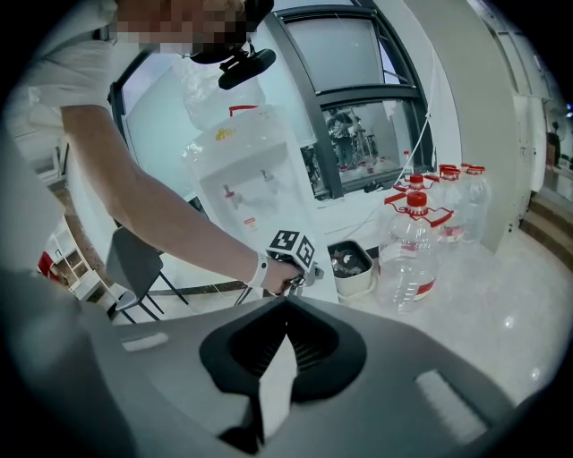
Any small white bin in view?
yes
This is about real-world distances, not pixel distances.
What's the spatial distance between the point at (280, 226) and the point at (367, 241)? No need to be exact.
602 millimeters
